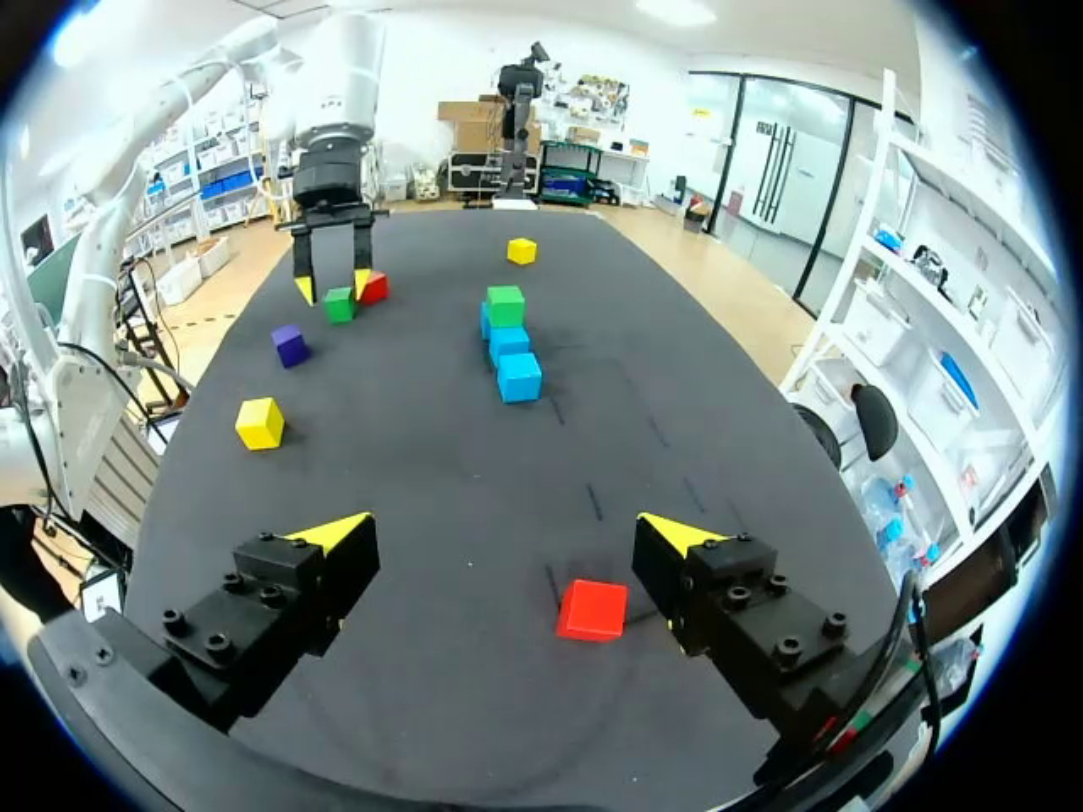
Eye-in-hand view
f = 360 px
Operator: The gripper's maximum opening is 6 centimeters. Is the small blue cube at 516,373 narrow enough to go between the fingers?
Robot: yep
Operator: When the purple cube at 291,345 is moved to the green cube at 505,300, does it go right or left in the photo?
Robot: right
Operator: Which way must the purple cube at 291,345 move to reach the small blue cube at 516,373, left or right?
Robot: right
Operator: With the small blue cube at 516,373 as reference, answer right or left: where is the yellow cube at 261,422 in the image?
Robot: left
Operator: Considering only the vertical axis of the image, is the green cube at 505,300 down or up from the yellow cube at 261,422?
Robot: up
